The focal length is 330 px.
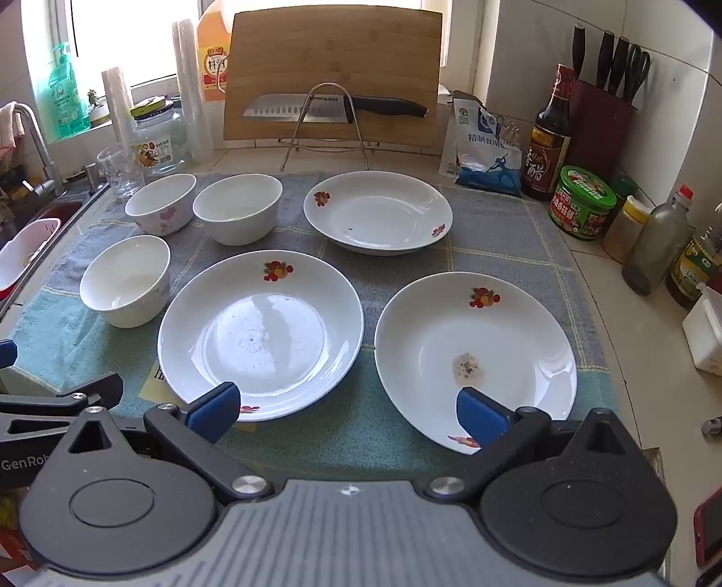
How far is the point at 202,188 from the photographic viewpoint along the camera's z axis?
1.585ft

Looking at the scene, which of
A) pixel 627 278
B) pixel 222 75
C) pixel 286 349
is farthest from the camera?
pixel 222 75

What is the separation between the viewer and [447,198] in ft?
1.534

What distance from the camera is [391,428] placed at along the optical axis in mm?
245

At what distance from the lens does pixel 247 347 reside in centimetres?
28.5

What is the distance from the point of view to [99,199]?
0.507 metres

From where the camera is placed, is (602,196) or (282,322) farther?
(602,196)

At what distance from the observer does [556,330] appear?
0.880 feet

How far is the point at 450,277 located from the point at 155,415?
28.4 centimetres

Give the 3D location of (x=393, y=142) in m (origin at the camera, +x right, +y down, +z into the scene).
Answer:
(0.070, -0.264, 0.487)

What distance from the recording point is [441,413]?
247 millimetres

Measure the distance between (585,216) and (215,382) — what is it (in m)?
0.518

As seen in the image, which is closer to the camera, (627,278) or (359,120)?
(627,278)

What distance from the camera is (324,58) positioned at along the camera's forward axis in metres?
0.430

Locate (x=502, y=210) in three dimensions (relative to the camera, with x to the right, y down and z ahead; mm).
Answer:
(229, -147, 455)

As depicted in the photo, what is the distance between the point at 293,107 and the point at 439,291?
38.6 cm

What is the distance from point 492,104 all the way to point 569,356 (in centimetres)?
48.0

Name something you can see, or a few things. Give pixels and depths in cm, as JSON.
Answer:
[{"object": "cloth", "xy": [356, 433], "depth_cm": 24.2}]
